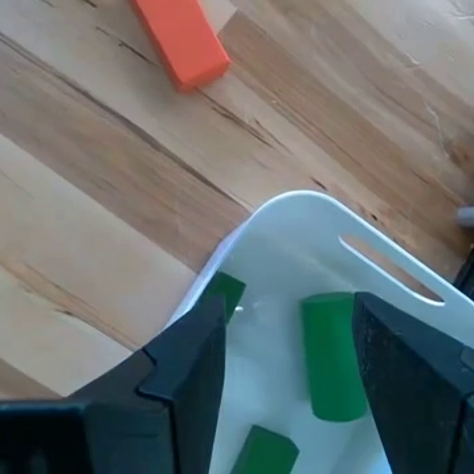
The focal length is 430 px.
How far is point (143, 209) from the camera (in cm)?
22.6
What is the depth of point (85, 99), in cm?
22.0
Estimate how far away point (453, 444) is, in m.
0.062
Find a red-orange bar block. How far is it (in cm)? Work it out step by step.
Location: (189, 49)
Endpoints: (156, 47), (207, 21)
Size in the image = sqrt((207 - 156)**2 + (47 - 21)**2) = 57 px
Actual size ~ 3.0 cm
Distance from the camera = focal length * actual size / size in the image = 430 * 3.0 / 57 = 22.6 cm
